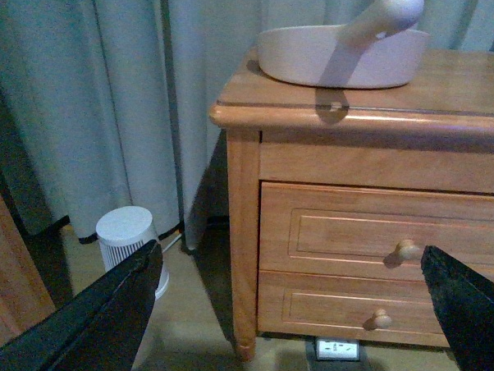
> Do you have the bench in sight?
No
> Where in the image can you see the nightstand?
(246, 230)
